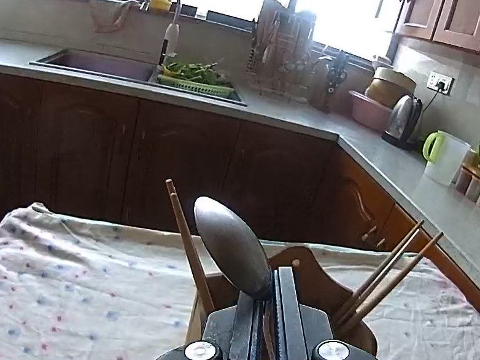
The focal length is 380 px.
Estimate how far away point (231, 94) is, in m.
1.421
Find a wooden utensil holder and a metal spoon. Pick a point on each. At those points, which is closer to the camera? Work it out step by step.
Wooden utensil holder: pixel (312, 271), depth ~ 31.1 cm
Metal spoon: pixel (234, 248), depth ~ 10.6 cm
Depths: 10.6 < 31.1
Closer to the camera: metal spoon
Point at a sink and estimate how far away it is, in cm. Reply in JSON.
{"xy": [122, 65], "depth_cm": 149.9}
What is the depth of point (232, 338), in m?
0.087
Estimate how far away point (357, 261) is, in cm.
66.7
